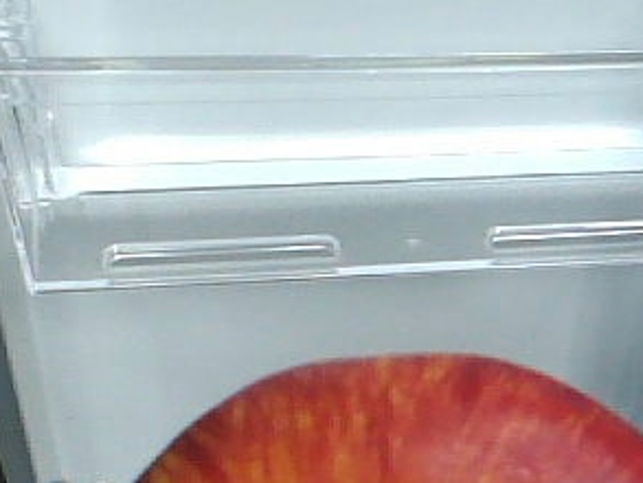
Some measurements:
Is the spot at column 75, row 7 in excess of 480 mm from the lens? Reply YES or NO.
NO
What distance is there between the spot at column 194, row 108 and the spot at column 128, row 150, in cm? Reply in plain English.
The Euclidean distance from the spot at column 194, row 108 to the spot at column 128, row 150 measures 2.8 cm.
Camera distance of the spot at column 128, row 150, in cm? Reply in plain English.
The spot at column 128, row 150 has a depth from the camera of 40.5 cm.
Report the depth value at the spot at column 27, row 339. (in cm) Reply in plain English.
The spot at column 27, row 339 is at a depth of 43.6 cm.
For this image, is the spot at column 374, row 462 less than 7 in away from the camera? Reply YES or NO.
YES
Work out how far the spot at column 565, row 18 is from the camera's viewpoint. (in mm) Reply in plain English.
The spot at column 565, row 18 lies at roughly 399 mm from the camera.
